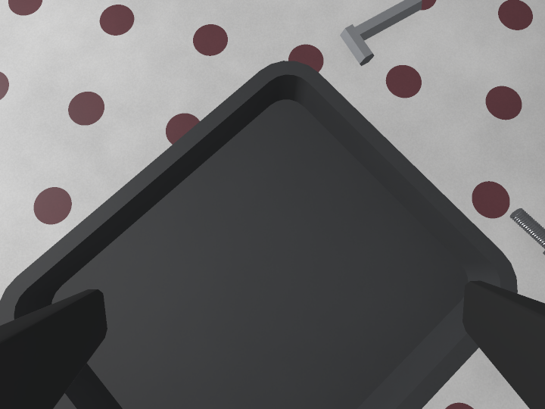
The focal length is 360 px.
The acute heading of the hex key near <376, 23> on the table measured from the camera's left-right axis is 30 degrees.
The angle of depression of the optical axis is 80 degrees.
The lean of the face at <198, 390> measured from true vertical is 90 degrees.
